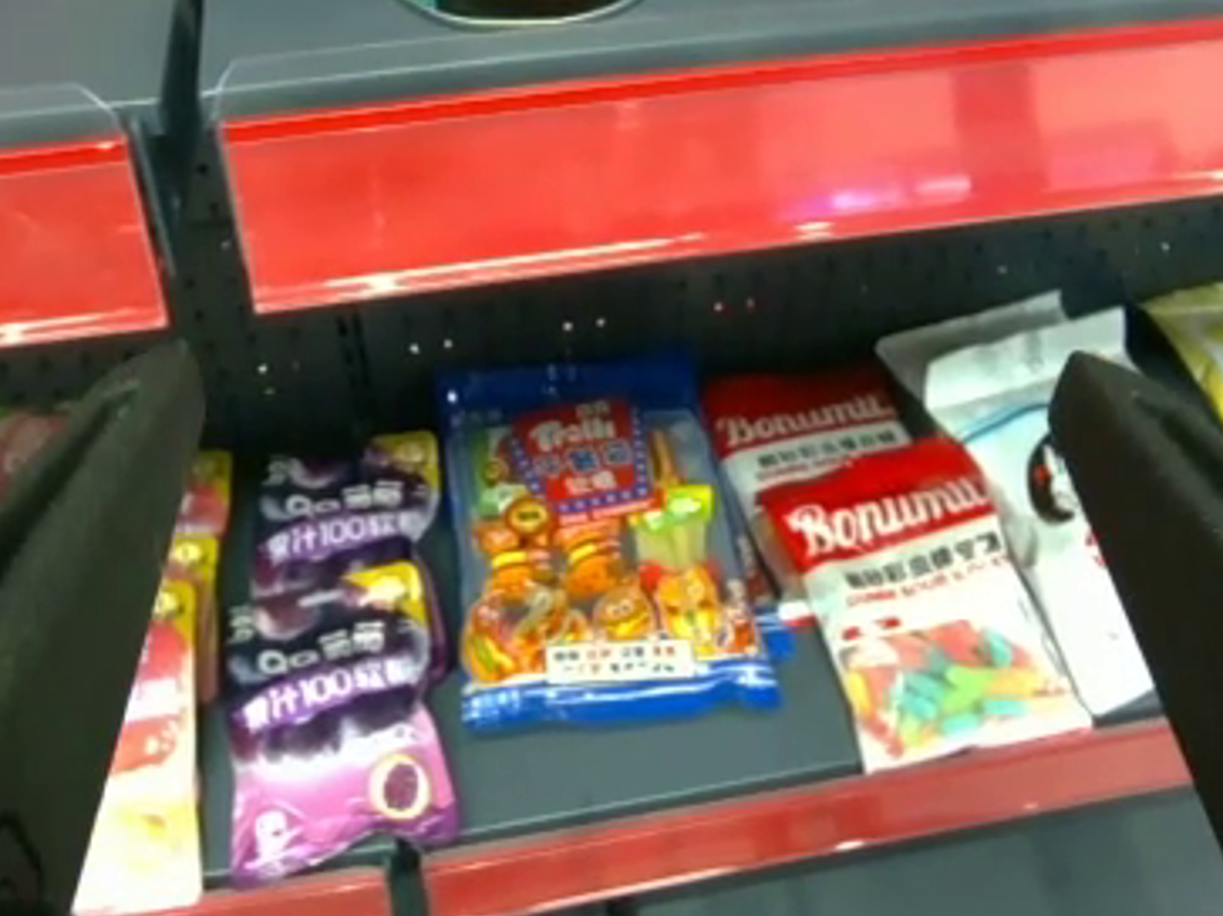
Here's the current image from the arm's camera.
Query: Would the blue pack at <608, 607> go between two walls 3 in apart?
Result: No.
